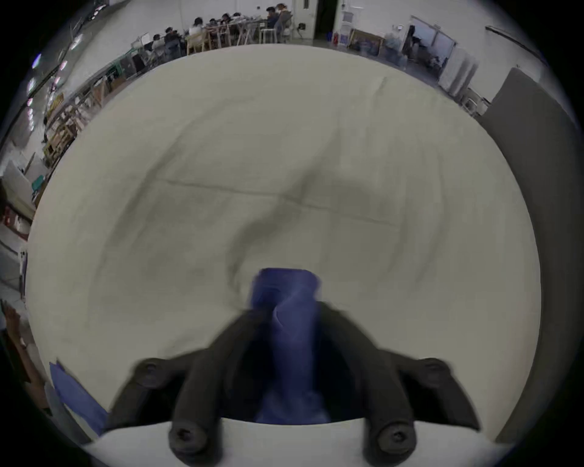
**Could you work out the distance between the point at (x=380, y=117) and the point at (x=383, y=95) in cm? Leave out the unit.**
7.1

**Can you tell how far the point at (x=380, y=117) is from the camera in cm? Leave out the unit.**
21.8

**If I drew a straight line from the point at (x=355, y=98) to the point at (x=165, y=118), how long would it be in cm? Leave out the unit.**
32.2

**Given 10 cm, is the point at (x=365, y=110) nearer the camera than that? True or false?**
False.

